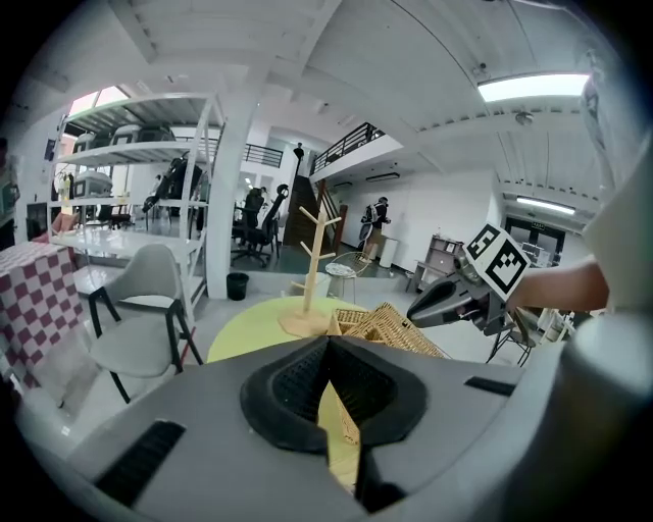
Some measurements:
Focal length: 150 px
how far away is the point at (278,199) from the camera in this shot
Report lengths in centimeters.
approximately 189.4 cm
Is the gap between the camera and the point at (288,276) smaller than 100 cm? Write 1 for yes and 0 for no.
0
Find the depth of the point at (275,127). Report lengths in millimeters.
approximately 5483 mm
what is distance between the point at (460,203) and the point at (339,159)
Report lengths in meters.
approximately 3.444 m
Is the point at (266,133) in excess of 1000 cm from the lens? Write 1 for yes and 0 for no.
0
